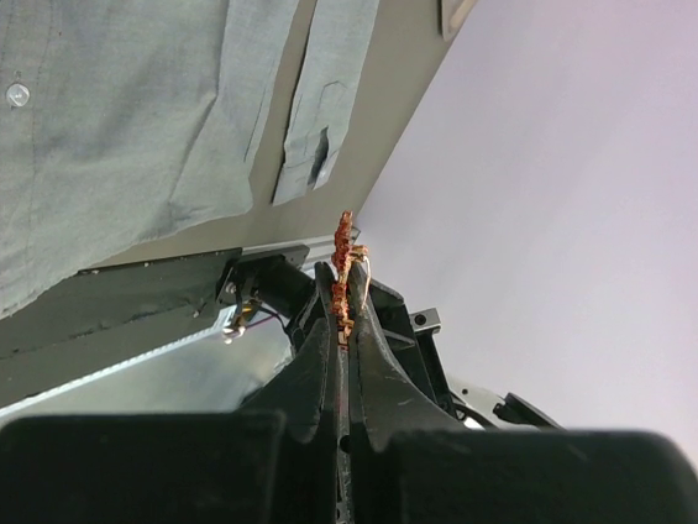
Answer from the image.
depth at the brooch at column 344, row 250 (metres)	0.150
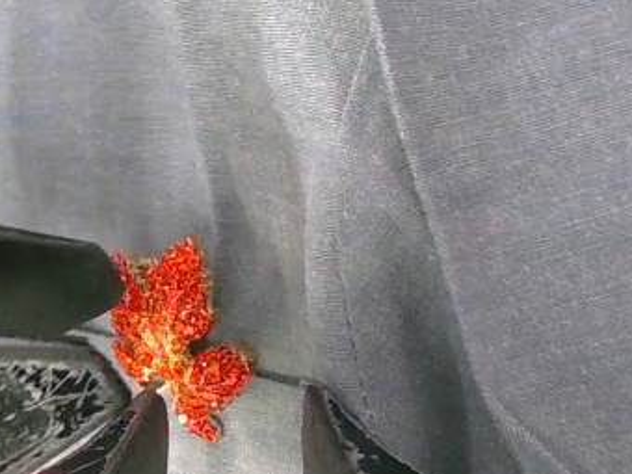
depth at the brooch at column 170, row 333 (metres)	0.155
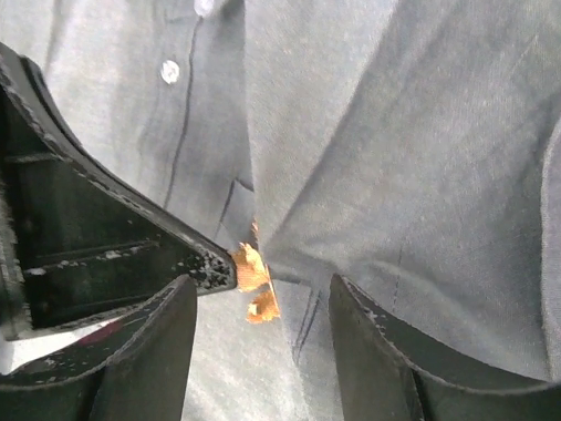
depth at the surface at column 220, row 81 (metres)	0.224
